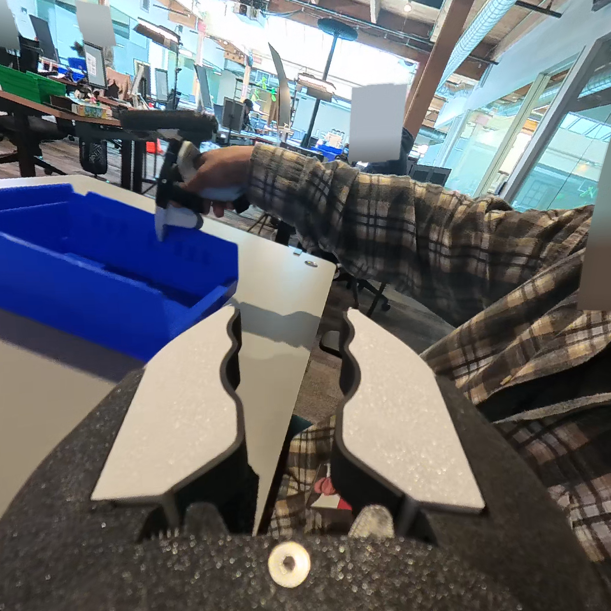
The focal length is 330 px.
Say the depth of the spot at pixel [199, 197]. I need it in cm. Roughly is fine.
Looks like 47 cm.

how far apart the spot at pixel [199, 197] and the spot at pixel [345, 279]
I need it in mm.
I'd say 2502 mm.

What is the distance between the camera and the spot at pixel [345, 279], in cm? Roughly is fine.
About 293 cm from the camera.

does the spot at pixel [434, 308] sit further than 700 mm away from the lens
No.

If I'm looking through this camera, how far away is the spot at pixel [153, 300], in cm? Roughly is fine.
It's 32 cm away.

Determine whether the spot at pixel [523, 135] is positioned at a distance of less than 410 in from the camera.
Yes.

